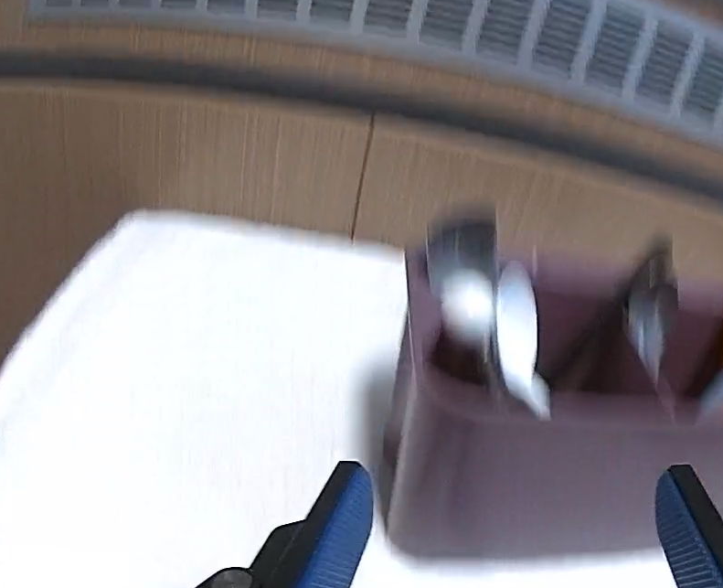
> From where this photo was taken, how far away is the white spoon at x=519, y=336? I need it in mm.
211 millimetres
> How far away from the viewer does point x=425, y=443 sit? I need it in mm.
176 millimetres
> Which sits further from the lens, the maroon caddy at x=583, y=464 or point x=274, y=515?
Point x=274, y=515
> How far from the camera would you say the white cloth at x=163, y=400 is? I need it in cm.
27.4 centimetres
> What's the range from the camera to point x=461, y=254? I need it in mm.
200 millimetres
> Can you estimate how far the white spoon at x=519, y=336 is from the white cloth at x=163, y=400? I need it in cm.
18.0 centimetres
